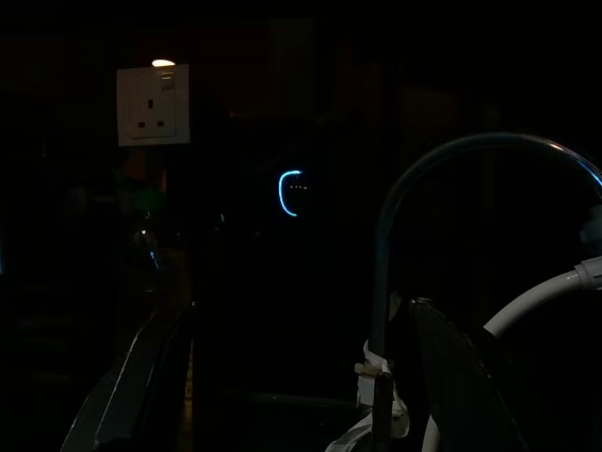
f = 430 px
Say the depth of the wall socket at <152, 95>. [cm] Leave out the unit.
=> 45.1
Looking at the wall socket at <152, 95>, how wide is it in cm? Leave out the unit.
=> 7.8
